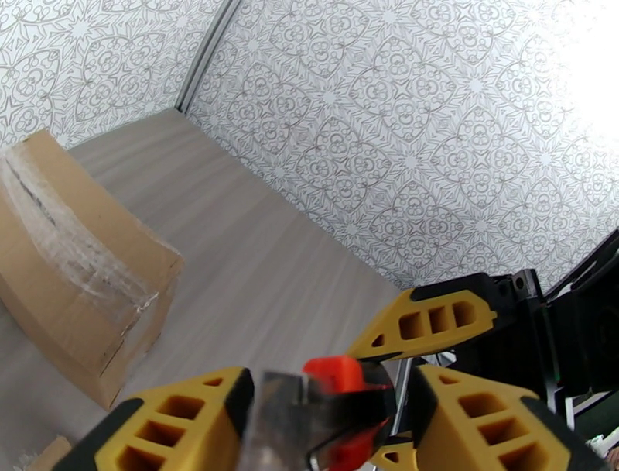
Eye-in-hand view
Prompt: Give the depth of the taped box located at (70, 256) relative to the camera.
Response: The depth is 0.182 m.

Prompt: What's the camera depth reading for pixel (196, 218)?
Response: 0.501 m from the camera.

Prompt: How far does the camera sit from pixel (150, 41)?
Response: Roughly 0.458 m from the viewpoint.

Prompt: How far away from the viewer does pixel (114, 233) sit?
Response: It's about 0.223 m away.

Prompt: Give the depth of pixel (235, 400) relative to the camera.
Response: It's roughly 0.070 m from the lens.

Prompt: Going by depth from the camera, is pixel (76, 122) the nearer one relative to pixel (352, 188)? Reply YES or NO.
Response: YES

